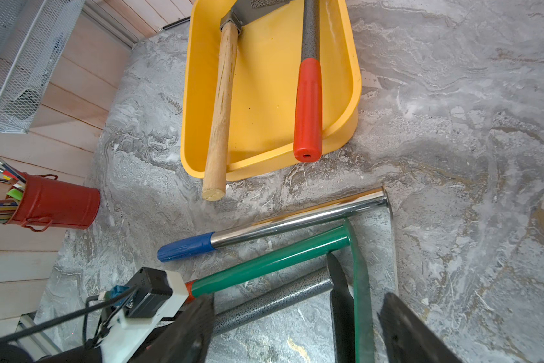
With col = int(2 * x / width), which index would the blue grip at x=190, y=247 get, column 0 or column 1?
column 0

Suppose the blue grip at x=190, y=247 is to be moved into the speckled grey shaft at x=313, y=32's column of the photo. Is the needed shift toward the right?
yes

